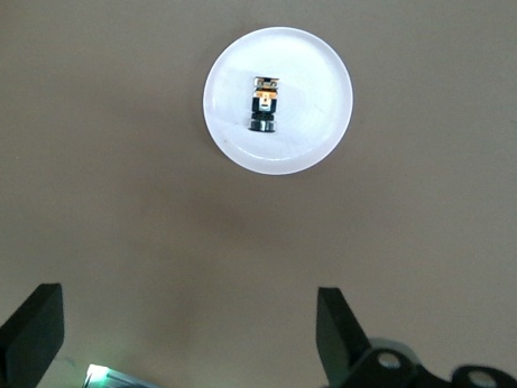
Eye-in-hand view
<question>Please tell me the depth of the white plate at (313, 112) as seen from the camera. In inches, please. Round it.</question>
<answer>22</answer>
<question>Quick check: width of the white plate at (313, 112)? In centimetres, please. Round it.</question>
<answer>18</answer>
